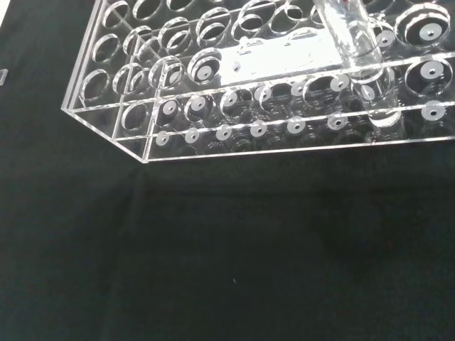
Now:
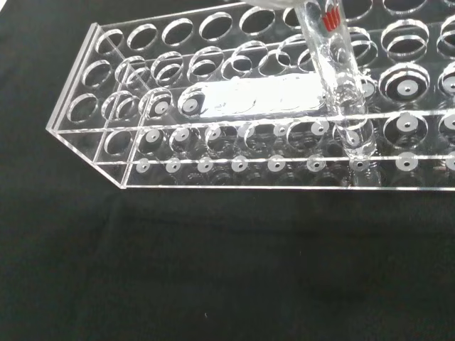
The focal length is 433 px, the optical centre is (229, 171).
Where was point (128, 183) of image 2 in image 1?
[149, 157]
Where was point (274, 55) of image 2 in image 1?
[283, 10]
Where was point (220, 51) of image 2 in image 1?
[228, 12]
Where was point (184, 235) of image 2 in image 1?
[208, 204]
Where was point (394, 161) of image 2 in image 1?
[419, 111]
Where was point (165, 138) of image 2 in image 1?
[180, 109]
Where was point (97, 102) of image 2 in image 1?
[108, 77]
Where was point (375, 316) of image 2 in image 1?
[407, 272]
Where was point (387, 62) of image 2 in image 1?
[404, 5]
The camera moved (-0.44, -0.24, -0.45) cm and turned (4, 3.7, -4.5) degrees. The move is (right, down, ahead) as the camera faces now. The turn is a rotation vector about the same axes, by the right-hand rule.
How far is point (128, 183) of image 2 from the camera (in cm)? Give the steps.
Match in image 1: (149, 157)
Lens distortion: small
Without the rotation = (149, 157) rotated by (-4, -3.7, 4.5) degrees = (120, 180)
Shift in x = 120 - 128 = -8 px, too small to triangulate
Estimated depth ≈ 29.7 cm
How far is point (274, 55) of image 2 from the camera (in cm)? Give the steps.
Match in image 1: (283, 10)
Lens distortion: small
Without the rotation = (283, 10) rotated by (-4, -3.7, 4.5) degrees = (265, 48)
Shift in x = 265 - 274 = -9 px, too small to triangulate
Estimated depth ≈ 22.2 cm
